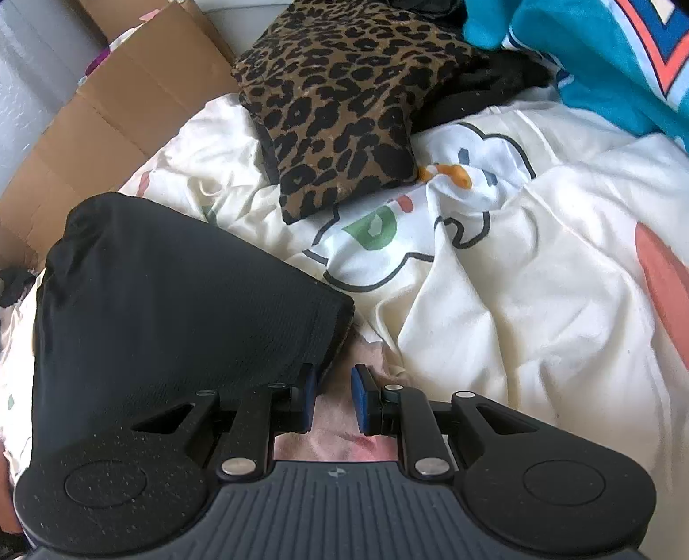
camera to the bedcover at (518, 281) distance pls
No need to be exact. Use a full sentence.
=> From where the picture was taken, the bedcover at (518, 281) is about 6 in away.
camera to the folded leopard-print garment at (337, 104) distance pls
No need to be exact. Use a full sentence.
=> From where the picture was taken, the folded leopard-print garment at (337, 104) is about 9 in away.
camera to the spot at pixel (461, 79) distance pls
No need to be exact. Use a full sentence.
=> From where the picture was taken, the spot at pixel (461, 79) is about 8 in away.
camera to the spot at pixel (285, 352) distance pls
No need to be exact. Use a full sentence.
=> From where the picture was taken, the spot at pixel (285, 352) is about 6 in away.
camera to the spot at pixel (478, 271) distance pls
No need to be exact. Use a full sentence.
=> From where the picture was taken, the spot at pixel (478, 271) is about 7 in away.
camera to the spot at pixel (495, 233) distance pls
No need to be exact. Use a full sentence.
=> From where the picture was taken, the spot at pixel (495, 233) is about 7 in away.
